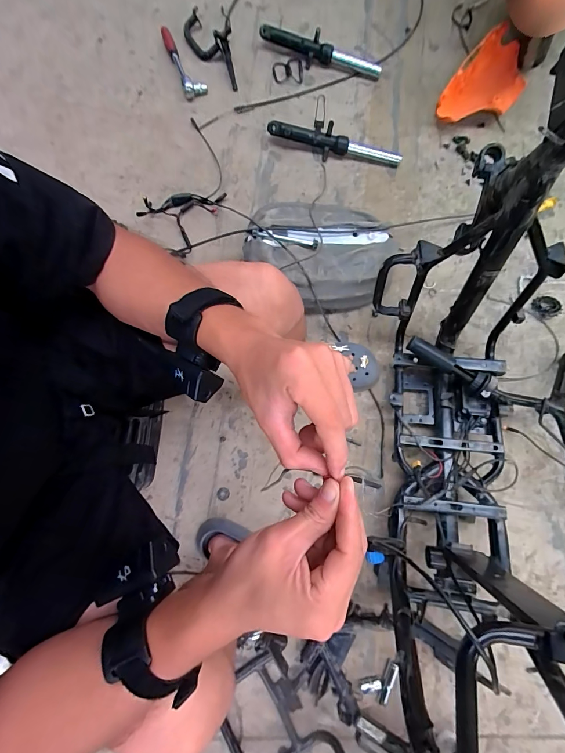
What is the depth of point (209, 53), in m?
0.841
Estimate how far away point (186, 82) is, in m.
0.869
